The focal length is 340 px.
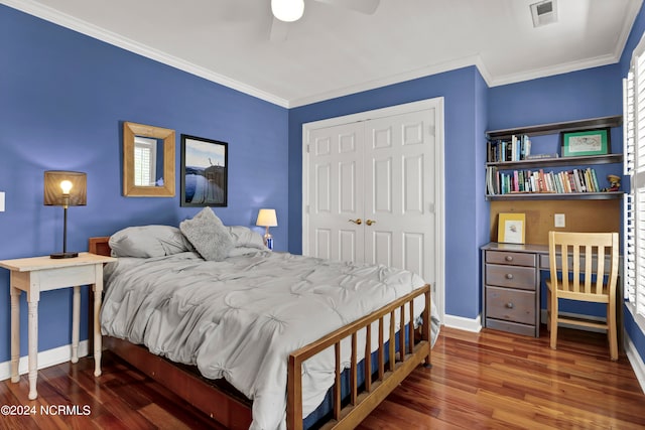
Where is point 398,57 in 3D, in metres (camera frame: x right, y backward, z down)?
(0.74, -3.30, -1.52)

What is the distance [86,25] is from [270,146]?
2224 mm

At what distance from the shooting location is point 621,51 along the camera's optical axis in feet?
9.97

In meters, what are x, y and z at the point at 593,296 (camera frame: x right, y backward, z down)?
(2.15, -2.71, 0.65)

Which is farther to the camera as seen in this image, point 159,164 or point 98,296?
point 159,164

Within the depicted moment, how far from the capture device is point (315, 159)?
4469 mm

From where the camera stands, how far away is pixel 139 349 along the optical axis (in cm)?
217

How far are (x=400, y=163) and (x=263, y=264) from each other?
1.90 m

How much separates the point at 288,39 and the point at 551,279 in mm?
3063

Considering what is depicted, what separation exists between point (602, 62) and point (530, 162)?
112 cm

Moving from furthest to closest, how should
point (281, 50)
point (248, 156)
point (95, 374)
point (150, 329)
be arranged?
1. point (248, 156)
2. point (281, 50)
3. point (95, 374)
4. point (150, 329)

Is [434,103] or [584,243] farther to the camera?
[434,103]

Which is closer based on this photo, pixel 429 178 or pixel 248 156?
pixel 429 178

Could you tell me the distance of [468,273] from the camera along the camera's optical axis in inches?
130

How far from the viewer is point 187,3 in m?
2.45

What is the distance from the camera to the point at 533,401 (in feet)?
6.72

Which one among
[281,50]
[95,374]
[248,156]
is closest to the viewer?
[95,374]

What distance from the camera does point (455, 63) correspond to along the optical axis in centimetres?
335

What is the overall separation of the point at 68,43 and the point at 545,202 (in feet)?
14.9

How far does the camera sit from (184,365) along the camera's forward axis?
1.85m

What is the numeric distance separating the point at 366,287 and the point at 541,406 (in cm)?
123

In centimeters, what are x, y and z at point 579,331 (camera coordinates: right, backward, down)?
(244, -324, 111)

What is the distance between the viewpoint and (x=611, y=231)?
3266 mm
